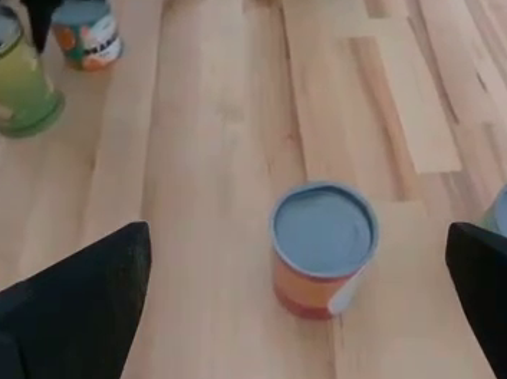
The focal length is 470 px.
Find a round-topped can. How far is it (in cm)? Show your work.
Location: (85, 29)
Endpoints: (58, 42), (115, 23)
Size in the image = sqrt((115 - 58)**2 + (42 - 23)**2) = 60 px
Physical size ~ 5.9 cm
Depth = focal length * physical size / size in the image = 470 * 5.9 / 60 = 46.2 cm
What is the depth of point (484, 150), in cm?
41.3
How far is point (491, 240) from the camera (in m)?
0.093
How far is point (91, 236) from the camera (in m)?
0.371
